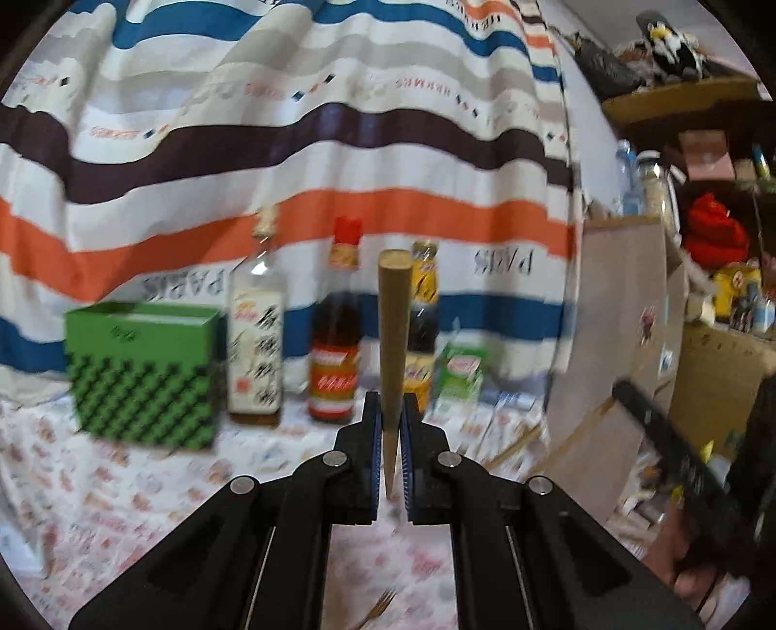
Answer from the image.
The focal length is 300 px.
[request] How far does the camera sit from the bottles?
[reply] The bottles has a depth from the camera of 346 mm.
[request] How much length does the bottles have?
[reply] Measured end to end, the bottles is approximately 251 mm.
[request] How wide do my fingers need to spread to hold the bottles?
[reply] The real width of the bottles is roughly 58 mm.
